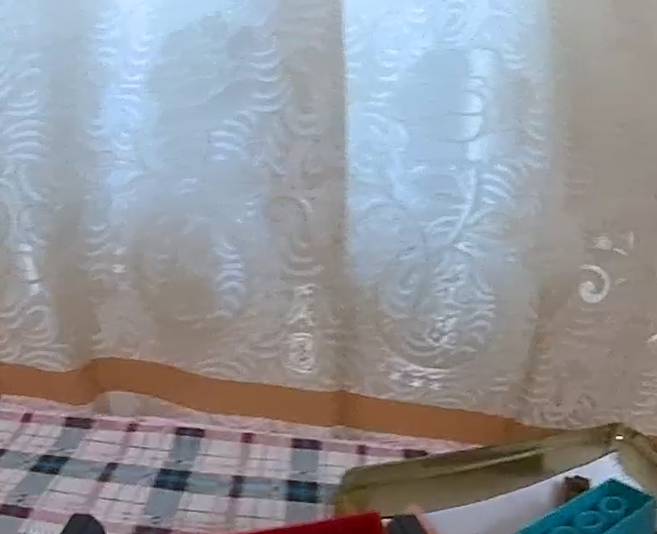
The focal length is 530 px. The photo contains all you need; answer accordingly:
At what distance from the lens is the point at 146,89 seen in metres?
0.360

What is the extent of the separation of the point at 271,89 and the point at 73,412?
277 millimetres

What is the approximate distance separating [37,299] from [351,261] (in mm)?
232

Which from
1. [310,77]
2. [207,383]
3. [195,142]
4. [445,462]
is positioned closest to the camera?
[445,462]

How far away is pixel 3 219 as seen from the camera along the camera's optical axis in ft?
1.052

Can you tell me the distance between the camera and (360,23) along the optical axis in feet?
1.099

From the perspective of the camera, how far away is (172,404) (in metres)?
0.387

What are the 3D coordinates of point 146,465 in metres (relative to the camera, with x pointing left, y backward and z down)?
(0.119, -0.308, 0.128)

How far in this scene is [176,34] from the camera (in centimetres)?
34.4

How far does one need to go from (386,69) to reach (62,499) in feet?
1.147

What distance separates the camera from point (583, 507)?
196 mm

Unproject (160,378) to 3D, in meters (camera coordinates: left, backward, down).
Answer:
(0.133, -0.389, 0.086)

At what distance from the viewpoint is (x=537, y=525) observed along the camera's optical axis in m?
0.187

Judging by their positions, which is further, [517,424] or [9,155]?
[517,424]

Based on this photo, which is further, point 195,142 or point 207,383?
point 207,383

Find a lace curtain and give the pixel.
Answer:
(214,150)

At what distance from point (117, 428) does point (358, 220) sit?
229mm

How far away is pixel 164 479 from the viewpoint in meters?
0.297
